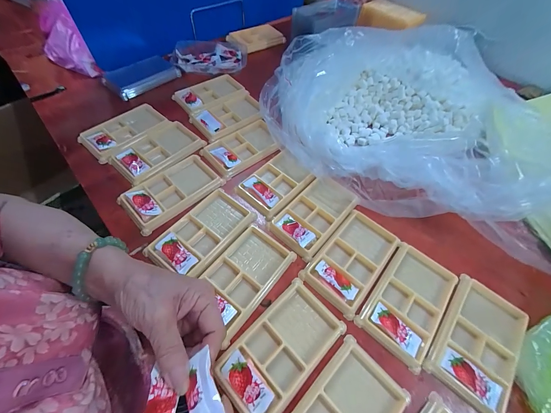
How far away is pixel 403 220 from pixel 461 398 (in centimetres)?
21.2

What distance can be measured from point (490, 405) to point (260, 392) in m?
0.228

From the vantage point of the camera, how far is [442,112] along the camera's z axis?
1.519ft

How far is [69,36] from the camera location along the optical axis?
0.534 metres

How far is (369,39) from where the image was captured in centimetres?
49.2

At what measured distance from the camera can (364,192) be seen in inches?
15.28

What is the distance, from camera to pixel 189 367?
0.195 metres

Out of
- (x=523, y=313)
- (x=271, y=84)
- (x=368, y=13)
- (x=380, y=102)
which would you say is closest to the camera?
(x=523, y=313)

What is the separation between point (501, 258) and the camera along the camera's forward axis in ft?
1.132

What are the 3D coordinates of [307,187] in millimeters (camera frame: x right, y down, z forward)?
(50, -31, 392)

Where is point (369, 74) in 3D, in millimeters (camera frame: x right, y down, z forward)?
(187, -263, 490)

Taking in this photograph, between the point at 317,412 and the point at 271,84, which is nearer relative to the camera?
the point at 317,412

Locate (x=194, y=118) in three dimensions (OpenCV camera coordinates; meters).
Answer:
(-0.154, -0.167, 0.465)

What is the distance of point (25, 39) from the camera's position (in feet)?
1.901

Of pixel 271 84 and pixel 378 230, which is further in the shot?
pixel 271 84

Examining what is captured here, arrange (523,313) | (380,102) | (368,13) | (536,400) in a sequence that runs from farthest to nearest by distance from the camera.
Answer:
(368,13), (380,102), (523,313), (536,400)

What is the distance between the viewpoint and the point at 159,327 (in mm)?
191

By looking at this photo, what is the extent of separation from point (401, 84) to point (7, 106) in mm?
962

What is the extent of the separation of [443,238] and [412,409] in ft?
0.738

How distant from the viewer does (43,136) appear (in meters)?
0.712

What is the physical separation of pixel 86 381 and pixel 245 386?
0.555 feet

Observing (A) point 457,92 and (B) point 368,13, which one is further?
(B) point 368,13

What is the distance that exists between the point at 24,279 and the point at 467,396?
478mm
